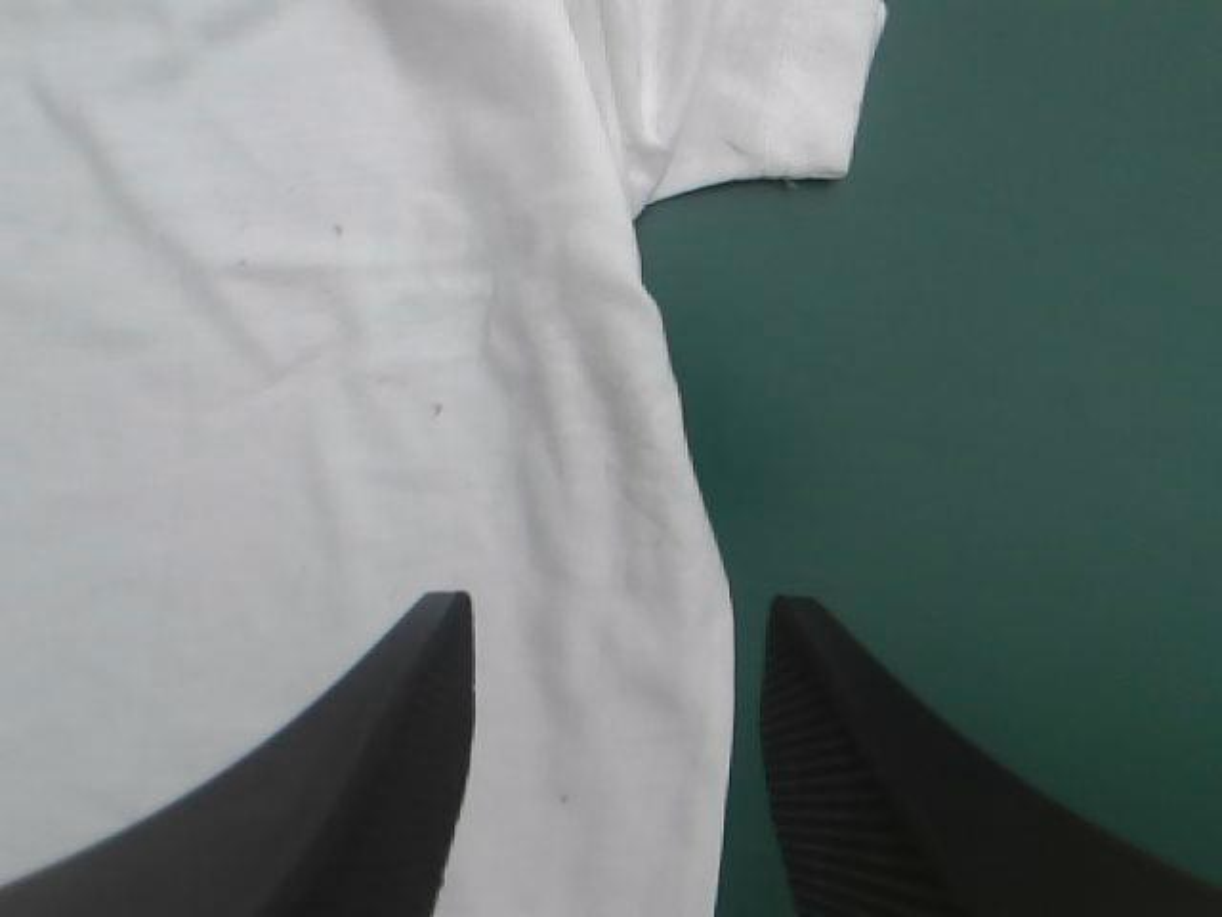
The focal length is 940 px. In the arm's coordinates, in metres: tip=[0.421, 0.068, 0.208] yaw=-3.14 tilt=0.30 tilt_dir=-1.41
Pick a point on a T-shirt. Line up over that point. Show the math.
T-shirt: pixel (337, 367)
Going straight down, the gripper lands at: (636, 503)
Error right in the picture ≈ -0.081 m
Error up in the picture ≈ 0.034 m
Picture right, in the arm's axes = (cos(yaw), sin(yaw)) = (cos(-3.14), sin(-3.14)) = (-1.000, -0.002)
Picture up, in the arm's axes = (-sin(yaw), cos(yaw)) = (0.002, -1.000)
Move = error right · picture right + error up · picture up = -0.081 · (-1.000, -0.002) + 0.034 · (0.002, -1.000) = (0.081, -0.034) m
Goal = tip + move = (0.421, 0.068) + (0.081, -0.034) = (0.502, 0.034) m
Length of the move = √(0.081² + (-0.034)²) = 0.088 m
Lined up before moving (within 0.02 m)? 0.088 ≥ 0.02, so no
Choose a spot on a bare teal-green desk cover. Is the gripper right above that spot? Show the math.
Bare teal-green desk cover: pixel (948, 354)
Going straight down, the gripper lands at: (636, 503)
Error right in the picture ≈ 0.081 m
Error up in the picture ≈ 0.042 m
Picture right, in the arm's axes = (cos(yaw), sin(yaw)) = (cos(-3.14), sin(-3.14)) = (-1.000, -0.002)
Picture up, in the arm's axes = (-sin(yaw), cos(yaw)) = (0.002, -1.000)
Move = error right · picture right + error up · picture up = 0.081 · (-1.000, -0.002) + 0.042 · (0.002, -1.000) = (-0.081, -0.042) m
Goal = tip + move = (0.421, 0.068) + (-0.081, -0.042) = (0.340, 0.026) m
Length of the move = √((-0.081)² + (-0.042)²) = 0.091 m
Lined up (within 0.02 m)? 0.091 ≥ 0.02, so no
